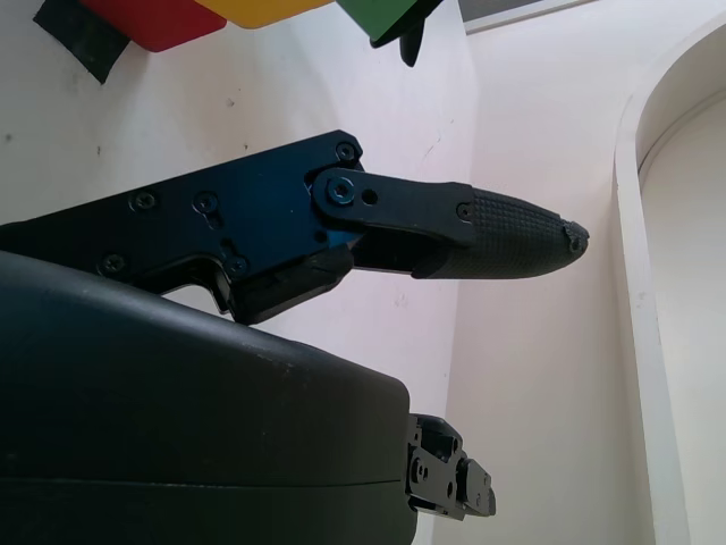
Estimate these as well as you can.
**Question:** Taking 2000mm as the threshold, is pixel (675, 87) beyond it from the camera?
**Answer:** no

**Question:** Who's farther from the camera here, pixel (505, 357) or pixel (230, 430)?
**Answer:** pixel (505, 357)

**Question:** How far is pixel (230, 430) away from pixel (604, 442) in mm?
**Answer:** 605

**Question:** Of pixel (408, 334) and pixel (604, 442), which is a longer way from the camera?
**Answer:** pixel (604, 442)

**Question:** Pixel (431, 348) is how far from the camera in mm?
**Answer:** 460

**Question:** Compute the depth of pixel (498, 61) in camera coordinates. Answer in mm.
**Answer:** 1014

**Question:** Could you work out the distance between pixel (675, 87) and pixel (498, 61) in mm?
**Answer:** 404

